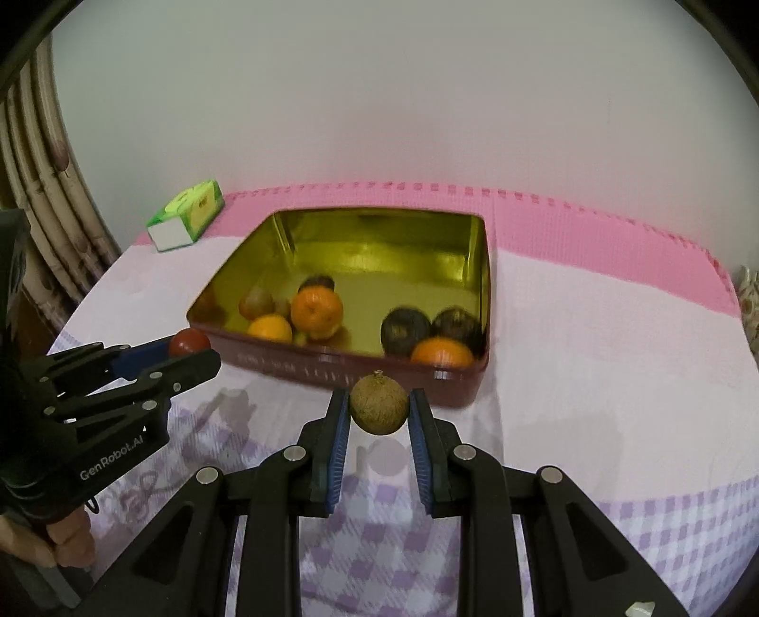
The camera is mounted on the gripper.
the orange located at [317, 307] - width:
4 cm
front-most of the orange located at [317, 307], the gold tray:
The orange
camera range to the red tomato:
15 cm
